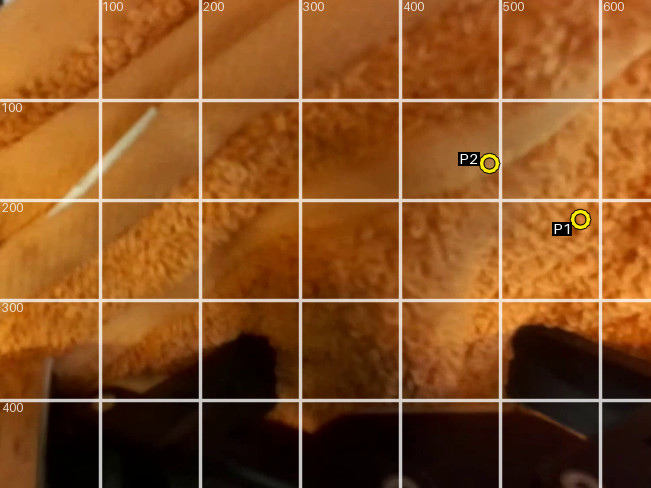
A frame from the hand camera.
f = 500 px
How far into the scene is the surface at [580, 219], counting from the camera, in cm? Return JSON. {"value_cm": 10.7}
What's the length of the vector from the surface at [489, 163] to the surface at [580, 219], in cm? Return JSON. {"value_cm": 2.4}
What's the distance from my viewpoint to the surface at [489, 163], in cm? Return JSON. {"value_cm": 10.1}
